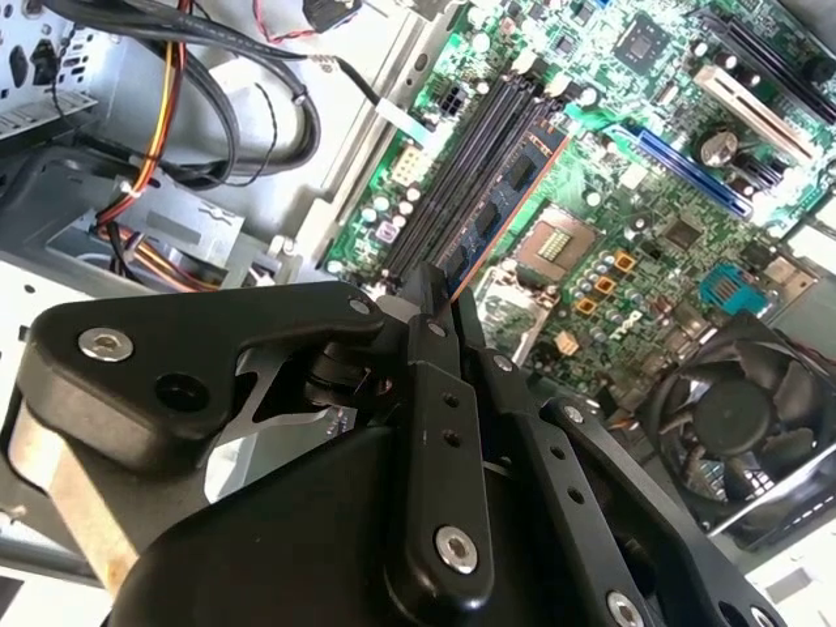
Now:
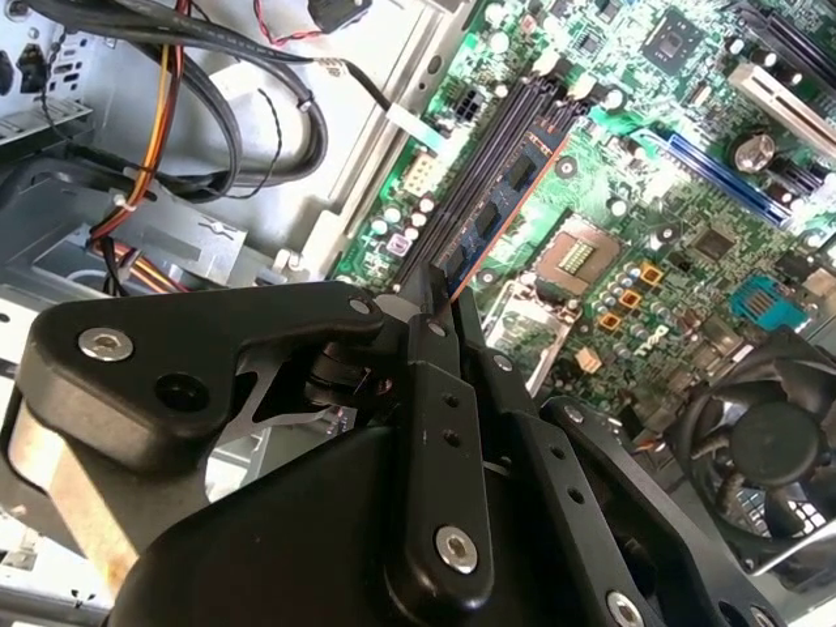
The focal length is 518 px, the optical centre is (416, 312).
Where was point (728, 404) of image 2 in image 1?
[694, 383]
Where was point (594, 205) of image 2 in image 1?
[571, 196]
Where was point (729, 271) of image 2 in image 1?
[698, 259]
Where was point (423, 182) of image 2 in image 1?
[410, 172]
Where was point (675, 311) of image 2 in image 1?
[648, 297]
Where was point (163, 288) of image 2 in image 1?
[165, 271]
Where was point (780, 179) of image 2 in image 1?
[743, 173]
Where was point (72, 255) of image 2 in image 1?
[78, 239]
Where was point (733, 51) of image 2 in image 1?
[698, 54]
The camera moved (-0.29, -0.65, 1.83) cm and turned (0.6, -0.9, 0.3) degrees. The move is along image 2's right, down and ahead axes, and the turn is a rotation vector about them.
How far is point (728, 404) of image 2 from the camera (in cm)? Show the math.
In image 1: (694, 383)
Lens distortion: small
Without the rotation = (694, 383) rotated by (-0.6, 0.9, -0.3) degrees = (705, 388)
Shift in x = 705 - 728 = -23 px
Pixels from centre = 705 - 416 = 289 px
Depth = (focal length * move right - pixels from centre * move ahead) / shift = (518 * (-0.29) - 289 * 1.83) / (-23) = (-150.22 - 528.87) / (-23) = -679.09 / (-23) = 29.5 cm
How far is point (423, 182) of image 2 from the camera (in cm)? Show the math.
In image 1: (410, 172)
Lens distortion: small
Without the rotation = (410, 172) rotated by (-0.6, 0.9, -0.3) degrees = (417, 178)
Shift in x = 417 - 423 = -6 px, too small to triangulate
Depth by eye ≈ 26.6 cm
